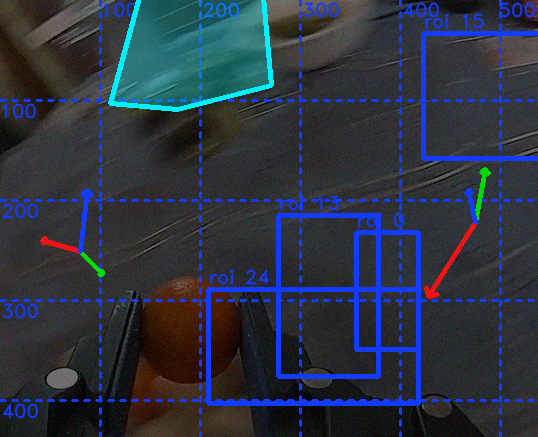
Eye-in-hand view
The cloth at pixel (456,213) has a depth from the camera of 21 cm.
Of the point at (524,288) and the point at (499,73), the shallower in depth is the point at (524,288).
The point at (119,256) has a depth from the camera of 30 cm.
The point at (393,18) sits 39 cm from the camera.
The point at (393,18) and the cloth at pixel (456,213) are 28 cm apart.
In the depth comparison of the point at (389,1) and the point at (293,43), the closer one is the point at (293,43).
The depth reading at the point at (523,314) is 16 cm.
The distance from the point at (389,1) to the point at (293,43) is 18 cm.
